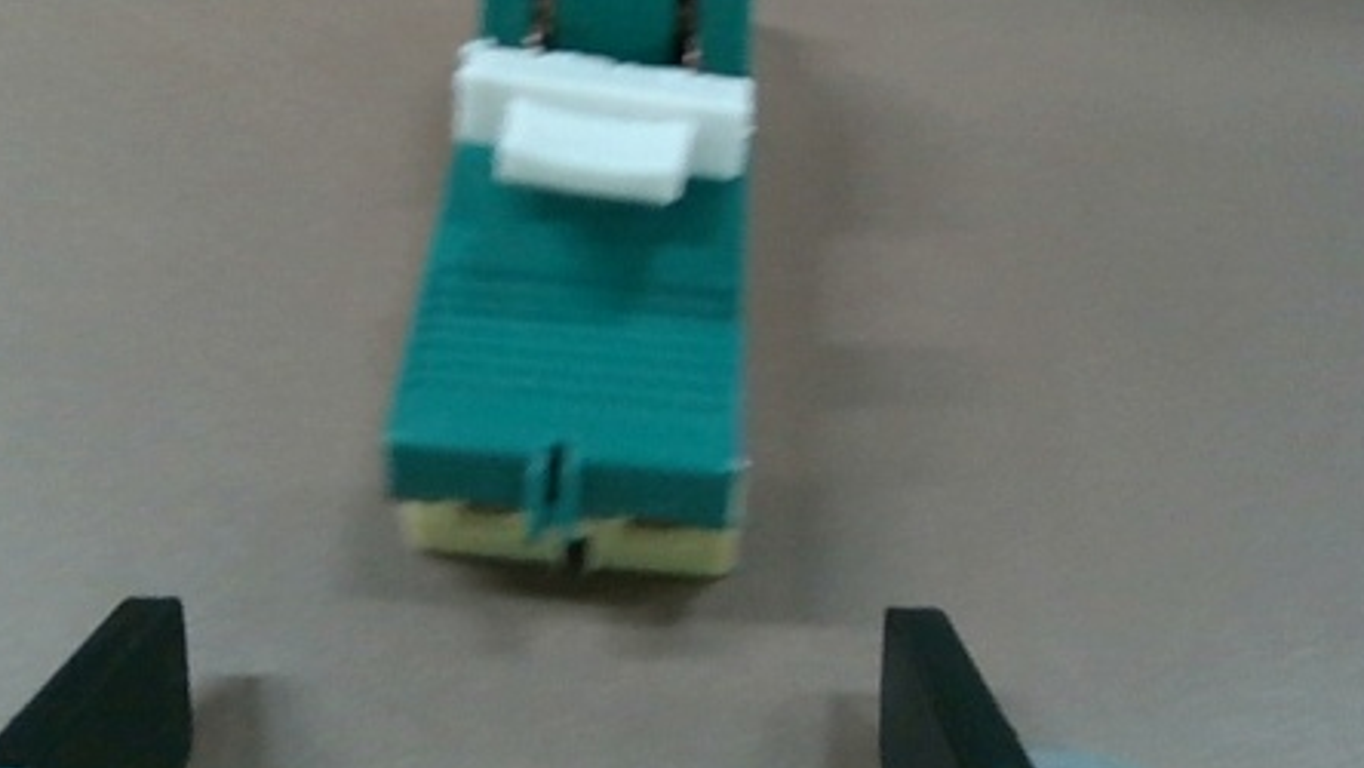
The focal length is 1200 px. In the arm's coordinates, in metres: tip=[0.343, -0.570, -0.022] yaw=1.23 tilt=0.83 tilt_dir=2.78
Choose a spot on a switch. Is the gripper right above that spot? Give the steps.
Switch: at (576, 308)
Going straight down, the gripper lands at: (533, 675)
Gap right in the picture ≈ 0.006 m
Gap up in the picture ≈ 0.031 m
Picture right, in the arm's axes = (cos(yaw), sin(yaw)) = (cos(1.23), sin(1.23)) = (0.334, 0.942)
Picture up, in the arm's axes = (-sin(yaw), cos(yaw)) = (-0.942, 0.334)
Move = gap right × picture right + gap up × picture up = 0.006 × (0.334, 0.942) + 0.031 × (-0.942, 0.334) = (-0.027, 0.016) m
Goal = tip + move = (0.343, -0.570) + (-0.027, 0.016) = (0.316, -0.554) m
Distance to move = √((-0.027)² + 0.016²) = 0.031 m
Lined up (within 0.02 m)? 0.031 ≥ 0.02, so no
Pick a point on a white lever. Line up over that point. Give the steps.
White lever: at (606, 121)
Going straight down, the gripper lands at: (533, 675)
Gap right in the picture ≈ 0.010 m
Gap up in the picture ≈ 0.047 m
Picture right, in the arm's axes = (cos(yaw), sin(yaw)) = (cos(1.23), sin(1.23)) = (0.334, 0.942)
Picture up, in the arm's axes = (-sin(yaw), cos(yaw)) = (-0.942, 0.334)
Move = gap right × picture right + gap up × picture up = 0.010 × (0.334, 0.942) + 0.047 × (-0.942, 0.334) = (-0.041, 0.025) m
Goal = tip + move = (0.343, -0.570) + (-0.041, 0.025) = (0.302, -0.545) m
Distance to move = √((-0.041)² + 0.025²) = 0.048 m
Already lined up (within 0.02 m)? 0.048 ≥ 0.02, so no
